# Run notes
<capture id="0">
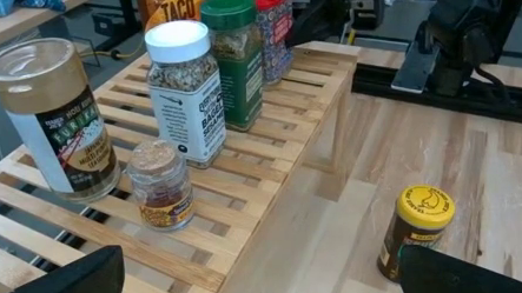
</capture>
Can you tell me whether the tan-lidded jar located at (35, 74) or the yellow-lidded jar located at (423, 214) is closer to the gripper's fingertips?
the tan-lidded jar
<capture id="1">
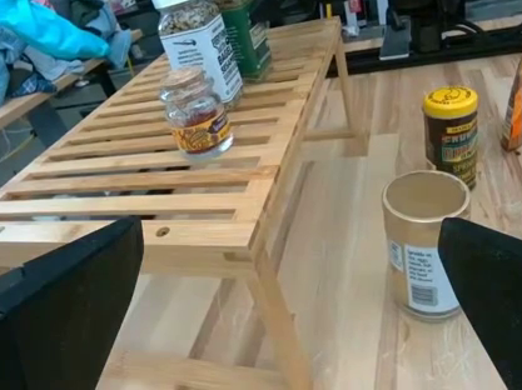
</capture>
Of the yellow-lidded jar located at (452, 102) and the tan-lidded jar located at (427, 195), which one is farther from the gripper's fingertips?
the yellow-lidded jar
